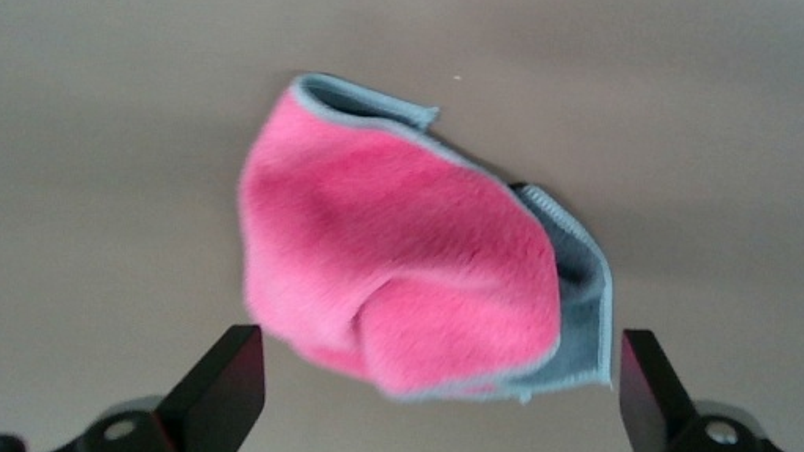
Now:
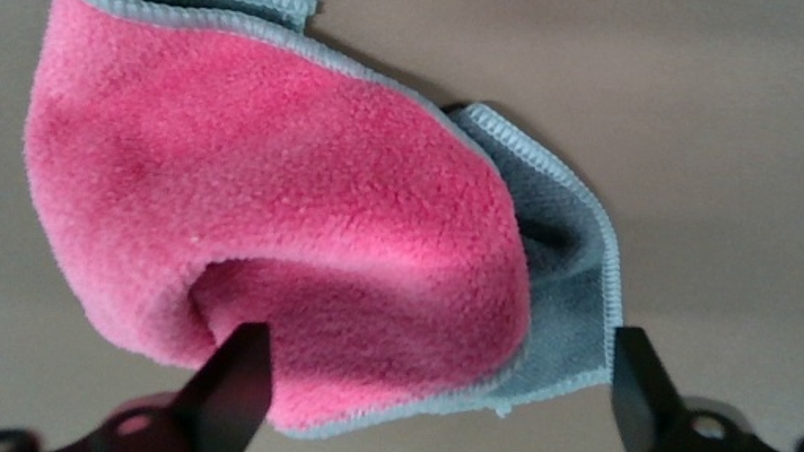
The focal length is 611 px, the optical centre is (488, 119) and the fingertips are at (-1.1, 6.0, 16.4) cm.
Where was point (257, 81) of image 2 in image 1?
[399, 164]
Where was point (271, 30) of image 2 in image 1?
[409, 132]
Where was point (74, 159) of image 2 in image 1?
[283, 207]
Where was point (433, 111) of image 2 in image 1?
[507, 189]
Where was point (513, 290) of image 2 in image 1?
[553, 307]
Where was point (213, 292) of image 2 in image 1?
[376, 297]
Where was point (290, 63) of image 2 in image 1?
[420, 154]
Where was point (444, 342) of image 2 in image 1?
[510, 339]
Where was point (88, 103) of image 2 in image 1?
[287, 170]
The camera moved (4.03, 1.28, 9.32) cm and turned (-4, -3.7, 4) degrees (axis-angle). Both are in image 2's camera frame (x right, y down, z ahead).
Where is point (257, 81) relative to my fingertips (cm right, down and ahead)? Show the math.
Match in image 1: (399, 164)
Lens distortion: small
Corrected for the turn = (399, 164) rotated by (4, 3.7, -4) degrees = (441, 126)
Shift in x = 441 - 257 = 184 px
Pixels from centre = 441 - 488 = -47 px
Depth = (focal length * move right - pixels from centre * move ahead) / shift = (611 * 4.03 - (-47) * 9.32) / 184 = (2462.33 - (-438.04)) / 184 = 2900.37 / 184 = 15.8 cm
Right of the camera = (x - centre x) * depth / focal length = (257 - 488) * 15.8 / 611 = -6.0 cm
Down from the camera = (y - centre y) * depth / focal length = (81 - 119) * 15.8 / 611 = -1.0 cm
Offset = (right, down, depth) - fingertips = (-6.0, -1.0, 15.8) - (-1.1, 6.0, 16.4) = (-4.9, -7.0, -0.6) cm
Between the fingers? no
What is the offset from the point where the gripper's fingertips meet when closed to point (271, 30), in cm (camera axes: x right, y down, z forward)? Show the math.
Match in image 1: (409, 132)
Lens distortion: small
Corrected for the turn = (409, 132) rotated by (4, 3.7, -4) degrees = (448, 93)
Shift in x = 448 - 271 = 177 px
Pixels from centre = 448 - 488 = -40 px
Depth = (focal length * move right - pixels from centre * move ahead) / shift = (611 * 4.03 - (-40) * 9.32) / 177 = (2462.33 - (-372.8)) / 177 = 2835.13 / 177 = 16.0 cm
Right of the camera = (x - centre x) * depth / focal length = (271 - 488) * 16.0 / 611 = -5.7 cm
Down from the camera = (y - centre y) * depth / focal length = (30 - 119) * 16.0 / 611 = -2.3 cm
Offset = (right, down, depth) - fingertips = (-5.7, -2.3, 16.0) - (-1.1, 6.0, 16.4) = (-4.6, -8.3, -0.4) cm
Between the fingers? no
